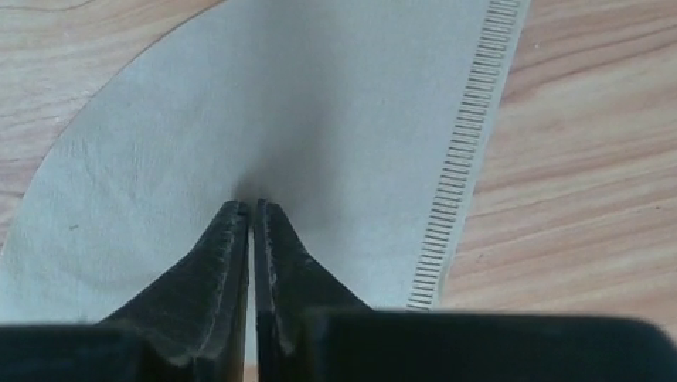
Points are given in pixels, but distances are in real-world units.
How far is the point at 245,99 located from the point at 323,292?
0.195 ft

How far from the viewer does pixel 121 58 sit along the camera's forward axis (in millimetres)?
128

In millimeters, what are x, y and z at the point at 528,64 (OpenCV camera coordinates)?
(42, -29, 142)

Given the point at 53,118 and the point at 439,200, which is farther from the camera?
the point at 439,200

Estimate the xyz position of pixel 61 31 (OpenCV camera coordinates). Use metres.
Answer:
(-0.061, -0.035, 0.126)

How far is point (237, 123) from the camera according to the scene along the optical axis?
137mm

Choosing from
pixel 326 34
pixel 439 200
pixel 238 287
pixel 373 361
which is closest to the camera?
pixel 373 361

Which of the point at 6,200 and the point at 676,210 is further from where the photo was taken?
the point at 676,210

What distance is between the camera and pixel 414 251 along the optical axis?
6.24 inches

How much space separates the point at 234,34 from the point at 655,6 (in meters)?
0.09

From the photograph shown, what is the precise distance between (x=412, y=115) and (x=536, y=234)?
0.05 m

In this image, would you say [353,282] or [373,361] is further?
[353,282]

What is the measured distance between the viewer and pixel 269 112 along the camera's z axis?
13.7cm

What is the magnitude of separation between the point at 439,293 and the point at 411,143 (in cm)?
4.4

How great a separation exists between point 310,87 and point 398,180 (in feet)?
0.10

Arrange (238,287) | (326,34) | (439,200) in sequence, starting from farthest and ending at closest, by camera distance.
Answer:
(439,200), (326,34), (238,287)

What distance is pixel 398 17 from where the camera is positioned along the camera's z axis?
5.21 inches

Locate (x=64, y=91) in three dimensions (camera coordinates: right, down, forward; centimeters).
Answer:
(-6.2, -2.3, 13.0)

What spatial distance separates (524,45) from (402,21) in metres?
0.03

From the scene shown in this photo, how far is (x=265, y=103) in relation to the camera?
0.14 m

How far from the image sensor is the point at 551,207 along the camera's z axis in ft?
0.52

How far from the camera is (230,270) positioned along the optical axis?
99 mm

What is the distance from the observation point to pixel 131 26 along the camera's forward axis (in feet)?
0.41
